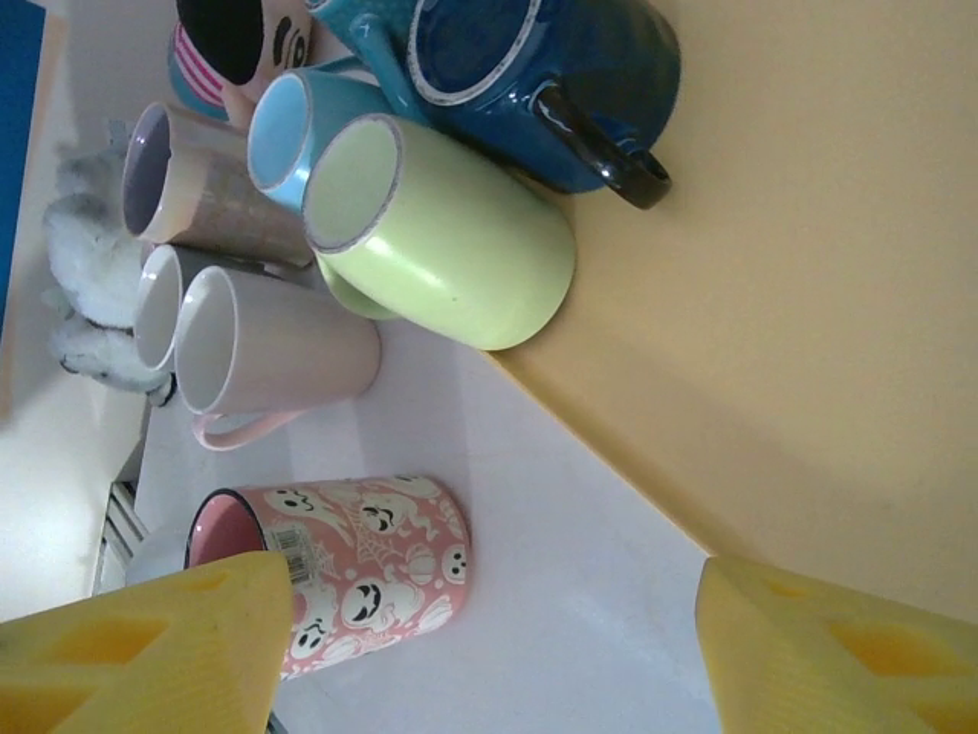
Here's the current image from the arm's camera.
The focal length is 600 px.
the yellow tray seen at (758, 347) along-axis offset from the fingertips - 14 cm.
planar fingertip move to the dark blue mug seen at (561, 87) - 2 cm right / 7 cm up.
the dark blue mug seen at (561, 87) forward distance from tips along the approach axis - 17 cm.
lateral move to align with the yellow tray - 10 cm right.
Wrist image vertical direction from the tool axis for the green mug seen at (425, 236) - Up.
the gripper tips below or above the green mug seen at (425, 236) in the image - Below.
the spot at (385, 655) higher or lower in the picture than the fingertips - Lower.
